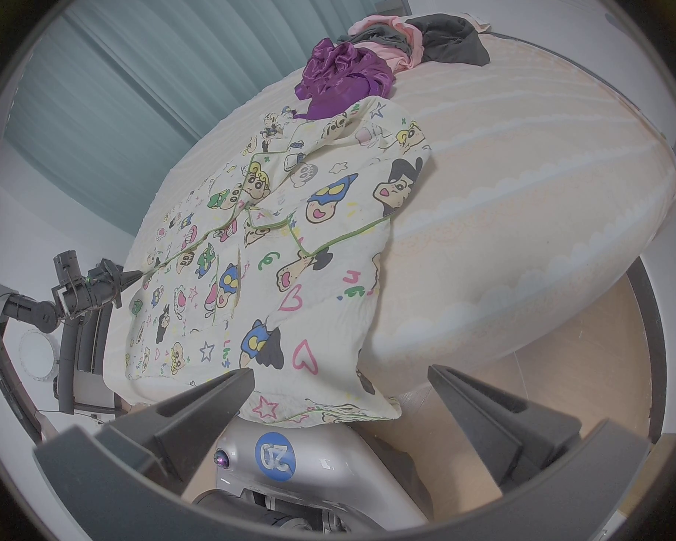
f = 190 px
1. Which one is less deep in the scene, the point at (373, 327) or the point at (410, 187)?
the point at (373, 327)
2. The point at (268, 336): less than 6.6 cm from camera? (Y/N)
N
3. Find the distance between the point at (455, 330) and the camera.
10.6 cm
4. What's the distance to the point at (268, 155) from the camera position?
22.7 cm
5. I want to know how far the point at (410, 187) is from the point at (445, 174).
4.0 cm
6. depth of the point at (298, 238)
16.6 cm
7. what depth is the point at (445, 174) at
14.6 cm
